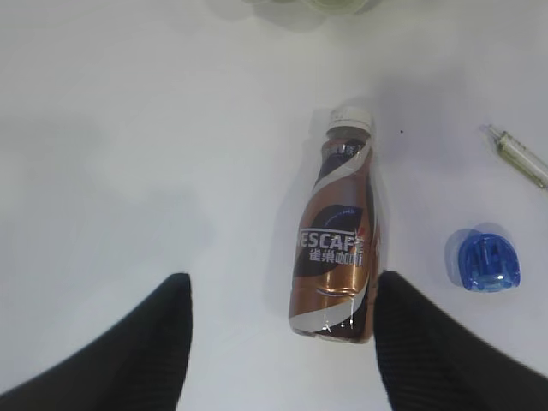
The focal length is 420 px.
Question: Give me the direct distance from point (533, 122) to the coffee bottle @ (336, 248).
Answer: 18.7 cm

Question: Estimate depth: point (246, 235).
Answer: 33.8 cm

Question: What is the range offset of point (175, 225) behind the coffee bottle @ (336, 248)?
Answer: 7.7 cm

Question: I need to know: is point (526, 345) nearer the camera than point (385, 341) is?
Answer: No

Question: Estimate depth: point (56, 336).
Answer: 34.7 cm

Question: Guess how far point (512, 206) is from the lens.
Answer: 31.5 cm

